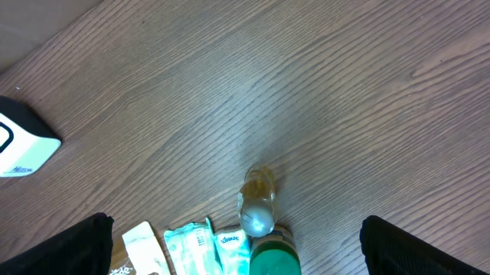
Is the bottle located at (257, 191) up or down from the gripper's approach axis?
Down
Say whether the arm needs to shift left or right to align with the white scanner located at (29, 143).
Left
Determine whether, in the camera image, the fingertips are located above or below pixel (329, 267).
Above
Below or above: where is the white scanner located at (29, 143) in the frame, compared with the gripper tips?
Above
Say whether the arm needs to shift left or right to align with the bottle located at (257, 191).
Right
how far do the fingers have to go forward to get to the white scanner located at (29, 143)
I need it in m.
0.258 m
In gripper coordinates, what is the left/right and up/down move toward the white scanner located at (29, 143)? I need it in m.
0.323 m to the left, 0.093 m down
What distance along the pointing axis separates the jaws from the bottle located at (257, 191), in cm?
13.8 cm
